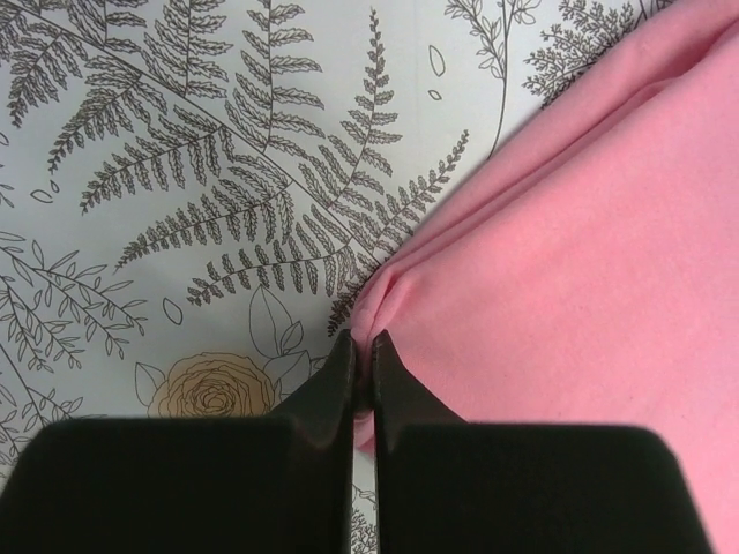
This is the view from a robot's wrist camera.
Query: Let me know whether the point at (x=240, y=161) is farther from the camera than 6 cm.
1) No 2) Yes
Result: 2
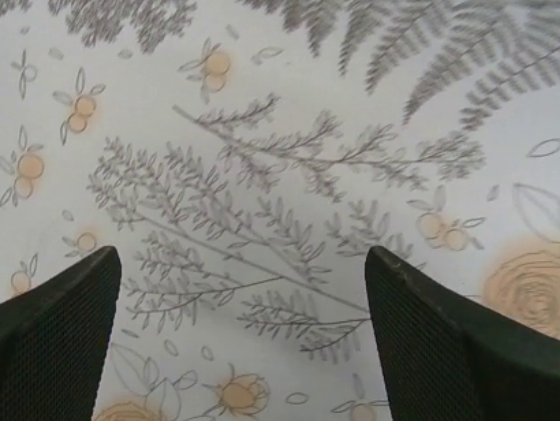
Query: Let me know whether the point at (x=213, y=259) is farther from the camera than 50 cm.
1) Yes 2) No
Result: 2
